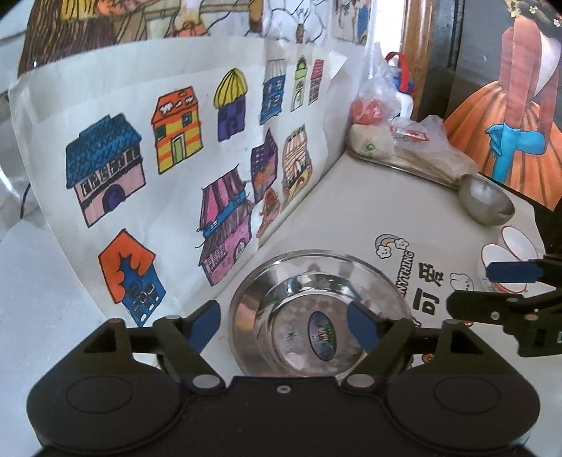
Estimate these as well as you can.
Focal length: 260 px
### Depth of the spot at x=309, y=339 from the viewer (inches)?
I'd say 8.9 inches.

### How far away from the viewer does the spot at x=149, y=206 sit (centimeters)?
14.8 centimeters.

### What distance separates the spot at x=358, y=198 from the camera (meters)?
0.406 meters.

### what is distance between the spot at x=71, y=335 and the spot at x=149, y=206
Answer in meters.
Just about 0.098 meters.

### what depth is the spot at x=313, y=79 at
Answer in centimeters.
The camera is 28.6 centimeters from the spot at x=313, y=79.

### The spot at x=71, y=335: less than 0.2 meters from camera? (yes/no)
Yes.

